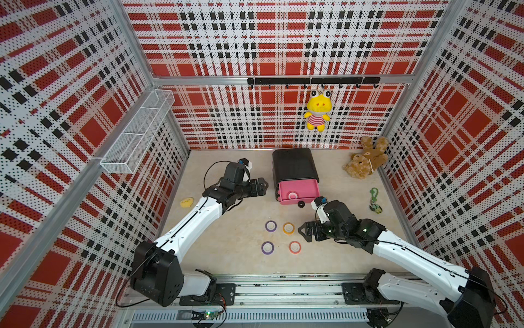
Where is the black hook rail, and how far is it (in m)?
(252, 82), 0.903 m
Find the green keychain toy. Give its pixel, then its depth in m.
(374, 190), 1.050 m
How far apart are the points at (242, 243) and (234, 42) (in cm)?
84.3
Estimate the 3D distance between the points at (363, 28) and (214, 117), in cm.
80.1
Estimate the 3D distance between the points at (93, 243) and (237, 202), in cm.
46.4
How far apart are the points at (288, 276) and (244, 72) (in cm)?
90.6
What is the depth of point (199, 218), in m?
0.50
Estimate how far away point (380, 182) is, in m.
1.09
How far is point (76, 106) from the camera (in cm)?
58.0
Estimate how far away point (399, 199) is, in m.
1.07
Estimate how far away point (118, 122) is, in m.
0.74
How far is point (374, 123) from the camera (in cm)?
114.0
